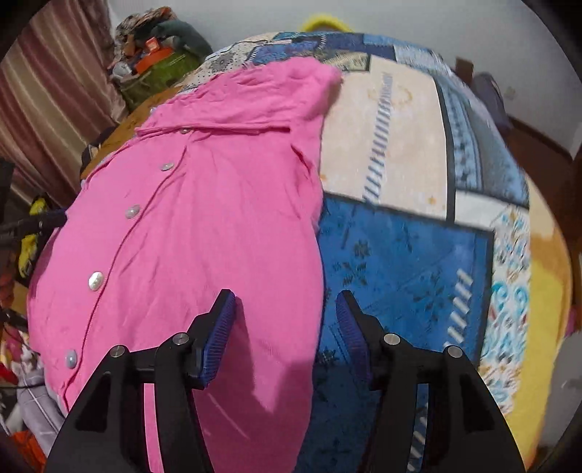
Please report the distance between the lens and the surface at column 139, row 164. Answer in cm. Approx. 21.0 cm.
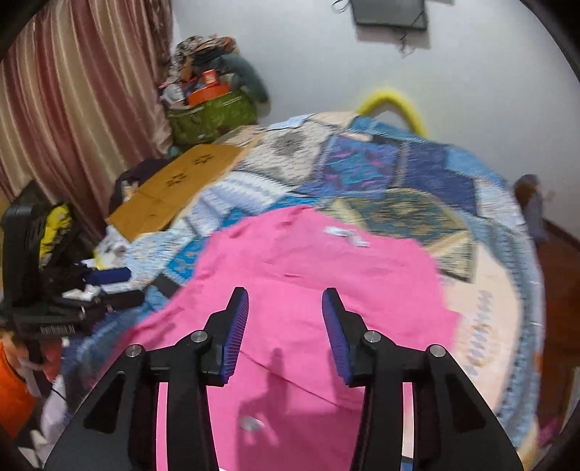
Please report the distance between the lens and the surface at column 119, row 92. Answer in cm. Approx. 102.7 cm.
